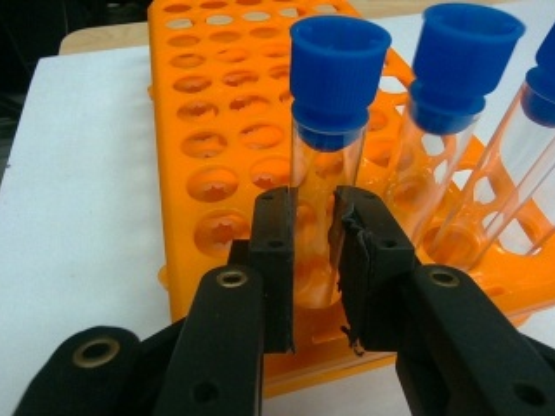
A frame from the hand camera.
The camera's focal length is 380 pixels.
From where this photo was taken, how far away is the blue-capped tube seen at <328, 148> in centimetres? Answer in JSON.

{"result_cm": 6.8}

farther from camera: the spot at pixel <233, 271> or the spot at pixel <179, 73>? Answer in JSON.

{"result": "spot at pixel <179, 73>"}

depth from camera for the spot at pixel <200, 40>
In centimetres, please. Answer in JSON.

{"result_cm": 20.8}

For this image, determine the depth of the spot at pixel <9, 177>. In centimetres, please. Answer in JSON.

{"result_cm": 20.6}

